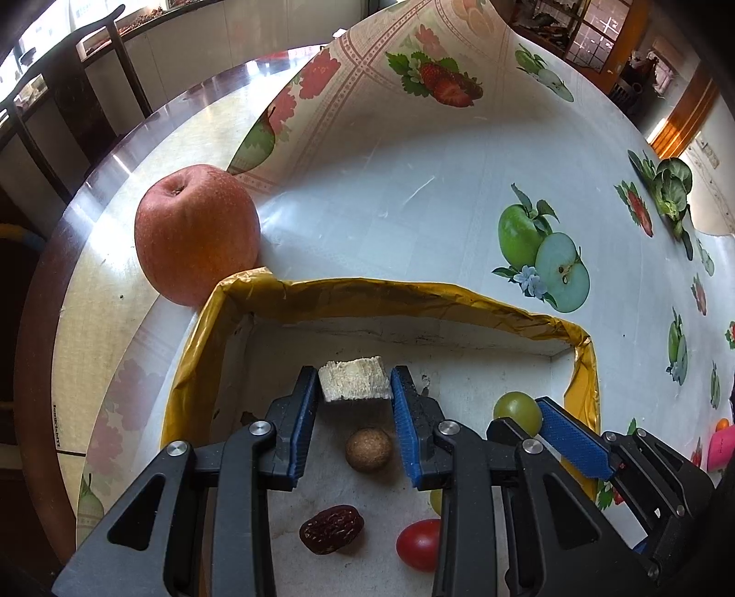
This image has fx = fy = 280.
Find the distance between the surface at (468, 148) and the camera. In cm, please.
18.1 centimetres
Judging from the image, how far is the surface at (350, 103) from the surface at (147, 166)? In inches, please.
9.5 inches
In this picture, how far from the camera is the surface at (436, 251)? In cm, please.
16.5 centimetres
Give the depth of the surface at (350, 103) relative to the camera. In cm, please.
17.5 centimetres
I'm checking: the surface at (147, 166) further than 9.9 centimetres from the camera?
yes
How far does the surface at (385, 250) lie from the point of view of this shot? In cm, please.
16.4 centimetres
